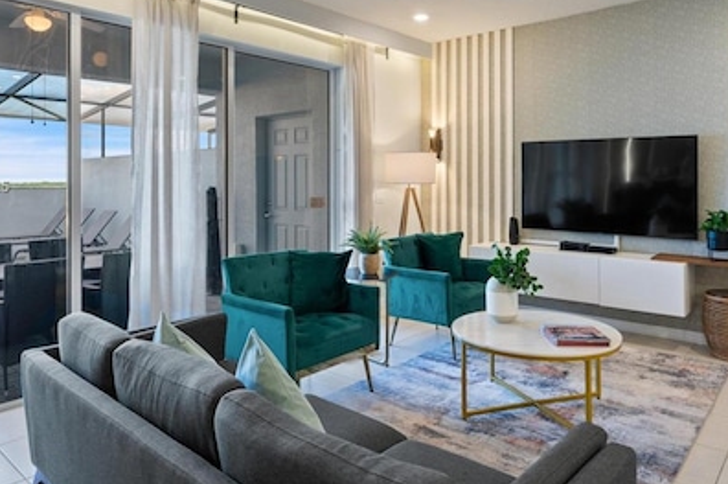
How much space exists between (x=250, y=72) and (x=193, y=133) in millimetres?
1084

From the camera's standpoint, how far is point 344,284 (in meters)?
3.64

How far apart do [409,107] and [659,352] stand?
3306 mm

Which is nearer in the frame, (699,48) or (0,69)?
(0,69)

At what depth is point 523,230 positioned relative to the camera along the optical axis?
16.9 feet

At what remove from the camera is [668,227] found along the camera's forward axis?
4311 mm

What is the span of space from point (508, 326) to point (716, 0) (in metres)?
3.16

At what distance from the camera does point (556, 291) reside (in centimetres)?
464

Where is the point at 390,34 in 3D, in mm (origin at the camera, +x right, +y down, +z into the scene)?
(271, -2116, 5137)

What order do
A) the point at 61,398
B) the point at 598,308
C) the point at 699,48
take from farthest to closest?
the point at 598,308 > the point at 699,48 > the point at 61,398

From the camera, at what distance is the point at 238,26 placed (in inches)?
160

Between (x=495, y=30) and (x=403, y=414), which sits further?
(x=495, y=30)

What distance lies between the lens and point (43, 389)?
198cm

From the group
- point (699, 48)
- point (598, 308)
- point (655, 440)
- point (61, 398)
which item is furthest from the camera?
point (598, 308)

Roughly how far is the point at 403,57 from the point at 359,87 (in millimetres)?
952

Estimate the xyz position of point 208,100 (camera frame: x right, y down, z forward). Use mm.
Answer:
(-1230, -1132, 4066)

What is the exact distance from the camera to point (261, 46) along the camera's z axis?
4268 mm

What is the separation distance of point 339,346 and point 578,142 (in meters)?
2.99

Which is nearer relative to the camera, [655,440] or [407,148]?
[655,440]

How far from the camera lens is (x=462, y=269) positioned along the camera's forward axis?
454 centimetres

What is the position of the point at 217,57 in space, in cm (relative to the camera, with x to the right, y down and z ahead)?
(-119, -150, 413)

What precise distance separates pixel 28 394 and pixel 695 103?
478 cm

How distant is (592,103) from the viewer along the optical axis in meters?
4.65
